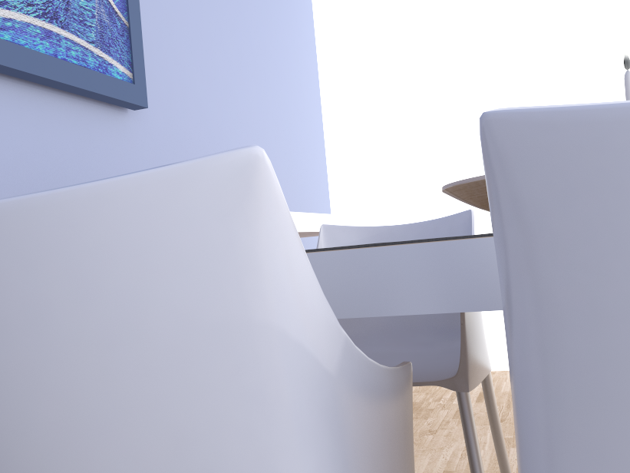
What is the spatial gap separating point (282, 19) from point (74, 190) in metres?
3.18

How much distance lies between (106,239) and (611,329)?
0.30 m

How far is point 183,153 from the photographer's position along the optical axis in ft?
7.81

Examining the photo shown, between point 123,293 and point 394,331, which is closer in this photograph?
point 123,293

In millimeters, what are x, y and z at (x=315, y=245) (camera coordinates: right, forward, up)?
(0, 3586, -46)

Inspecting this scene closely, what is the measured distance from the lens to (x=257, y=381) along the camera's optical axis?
0.46m

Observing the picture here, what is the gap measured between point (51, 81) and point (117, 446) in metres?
1.43

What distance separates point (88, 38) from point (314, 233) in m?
0.97

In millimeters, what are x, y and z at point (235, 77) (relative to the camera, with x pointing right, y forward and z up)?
(-334, 2837, 663)

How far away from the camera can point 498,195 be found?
0.40m

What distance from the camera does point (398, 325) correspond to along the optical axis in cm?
189

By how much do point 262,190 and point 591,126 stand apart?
0.65 ft

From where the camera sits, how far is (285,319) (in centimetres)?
46

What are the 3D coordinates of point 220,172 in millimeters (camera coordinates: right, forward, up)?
(-60, 431, 41)

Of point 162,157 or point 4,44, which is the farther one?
point 162,157

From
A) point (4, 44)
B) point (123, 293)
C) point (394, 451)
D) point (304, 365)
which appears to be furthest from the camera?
point (4, 44)

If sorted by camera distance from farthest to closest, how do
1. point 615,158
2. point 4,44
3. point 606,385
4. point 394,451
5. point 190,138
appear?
point 190,138
point 4,44
point 394,451
point 606,385
point 615,158

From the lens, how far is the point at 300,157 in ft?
11.5

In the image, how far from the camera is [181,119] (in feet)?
7.82

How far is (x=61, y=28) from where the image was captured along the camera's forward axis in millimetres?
1718

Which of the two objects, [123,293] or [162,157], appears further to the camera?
[162,157]

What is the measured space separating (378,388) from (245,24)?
2624mm

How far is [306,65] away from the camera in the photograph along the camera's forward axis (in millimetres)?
3720
